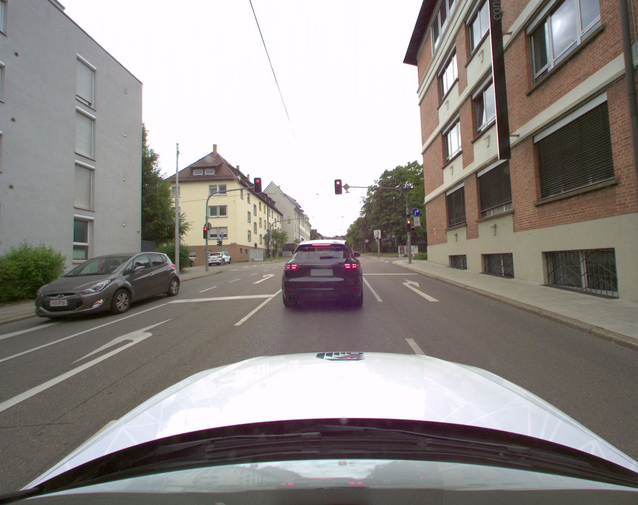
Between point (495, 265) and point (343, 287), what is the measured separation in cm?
862

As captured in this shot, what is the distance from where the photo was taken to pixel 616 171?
619cm

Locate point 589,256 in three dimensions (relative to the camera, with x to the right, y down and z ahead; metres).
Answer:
(7.20, 0.09, 7.27)

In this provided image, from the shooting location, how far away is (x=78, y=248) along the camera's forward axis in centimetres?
1560

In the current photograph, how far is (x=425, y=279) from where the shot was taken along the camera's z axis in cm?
1235

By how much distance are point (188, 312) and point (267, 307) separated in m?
1.92

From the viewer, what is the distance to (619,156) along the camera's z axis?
609cm

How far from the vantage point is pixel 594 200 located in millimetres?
6814

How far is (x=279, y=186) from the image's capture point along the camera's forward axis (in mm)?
76248

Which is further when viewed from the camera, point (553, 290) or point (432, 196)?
point (432, 196)

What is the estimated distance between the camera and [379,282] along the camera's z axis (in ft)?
38.1

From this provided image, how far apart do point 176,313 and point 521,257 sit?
10934 mm

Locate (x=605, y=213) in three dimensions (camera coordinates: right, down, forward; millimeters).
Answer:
(6919, -932, 6550)

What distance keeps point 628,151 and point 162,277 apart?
12.8 metres

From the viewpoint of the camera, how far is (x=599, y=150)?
6.66m

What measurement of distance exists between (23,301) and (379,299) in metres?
11.5

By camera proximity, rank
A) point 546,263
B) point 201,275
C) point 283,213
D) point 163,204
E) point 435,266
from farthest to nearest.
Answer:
point 283,213 > point 163,204 > point 201,275 > point 435,266 > point 546,263

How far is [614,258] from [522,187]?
400 cm

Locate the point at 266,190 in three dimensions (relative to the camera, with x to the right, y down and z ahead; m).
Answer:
(-12.63, -14.90, 70.89)

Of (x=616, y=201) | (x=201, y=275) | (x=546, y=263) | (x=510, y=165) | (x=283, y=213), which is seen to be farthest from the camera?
(x=283, y=213)

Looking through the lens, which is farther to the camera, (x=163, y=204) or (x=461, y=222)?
(x=163, y=204)

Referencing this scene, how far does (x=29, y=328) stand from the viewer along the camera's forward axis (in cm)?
685
